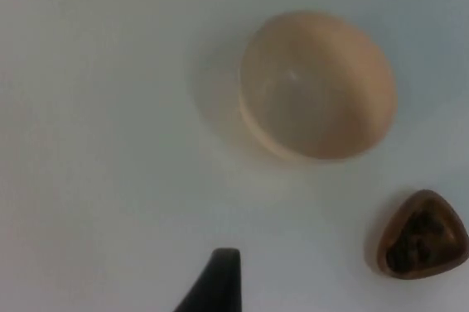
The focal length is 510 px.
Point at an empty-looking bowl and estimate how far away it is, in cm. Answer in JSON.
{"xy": [319, 98], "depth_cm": 49.7}
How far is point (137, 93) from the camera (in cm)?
46.4
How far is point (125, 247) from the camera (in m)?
0.416
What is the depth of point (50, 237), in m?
0.405
